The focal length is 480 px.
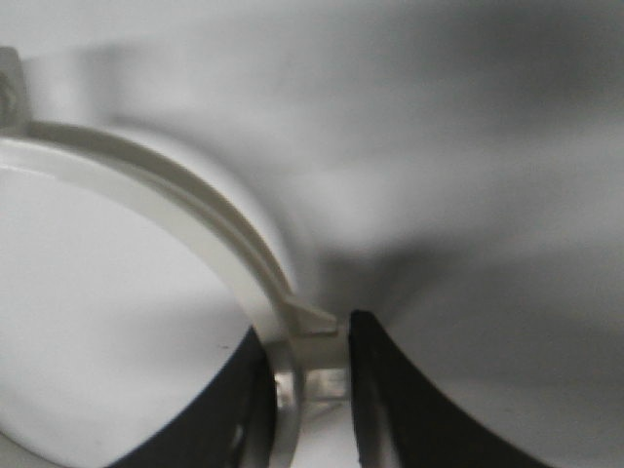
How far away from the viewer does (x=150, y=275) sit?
0.14 metres

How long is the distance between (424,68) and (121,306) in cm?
10.7

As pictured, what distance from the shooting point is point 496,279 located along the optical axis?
12.1cm

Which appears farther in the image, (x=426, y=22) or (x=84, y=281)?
(x=84, y=281)

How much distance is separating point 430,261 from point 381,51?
53mm

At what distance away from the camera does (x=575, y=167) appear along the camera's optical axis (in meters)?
0.11

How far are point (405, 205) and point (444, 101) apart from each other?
0.086 feet

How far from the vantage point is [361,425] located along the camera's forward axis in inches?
2.75

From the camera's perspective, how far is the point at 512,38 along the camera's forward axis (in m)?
0.11

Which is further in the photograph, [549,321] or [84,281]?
[84,281]

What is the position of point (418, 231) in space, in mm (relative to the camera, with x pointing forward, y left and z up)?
(122, -28, -2)

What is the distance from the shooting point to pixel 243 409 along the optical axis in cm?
7.5

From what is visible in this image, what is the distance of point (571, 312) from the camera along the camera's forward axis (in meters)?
0.12

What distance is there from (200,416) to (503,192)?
84 millimetres

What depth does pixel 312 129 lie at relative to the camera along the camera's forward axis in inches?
4.73

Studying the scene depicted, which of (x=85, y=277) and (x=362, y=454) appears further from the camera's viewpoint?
(x=85, y=277)

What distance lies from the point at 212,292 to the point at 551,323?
90 millimetres

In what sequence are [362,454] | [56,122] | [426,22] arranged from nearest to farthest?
1. [362,454]
2. [426,22]
3. [56,122]

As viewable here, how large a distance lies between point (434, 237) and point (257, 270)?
0.159 ft

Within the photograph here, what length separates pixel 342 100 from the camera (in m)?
0.12

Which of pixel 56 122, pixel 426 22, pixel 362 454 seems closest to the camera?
pixel 362 454

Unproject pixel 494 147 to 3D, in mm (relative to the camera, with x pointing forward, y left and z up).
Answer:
(114, -44, 18)

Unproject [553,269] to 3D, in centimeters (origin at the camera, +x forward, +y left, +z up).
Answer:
(11.8, -6.0, -1.1)
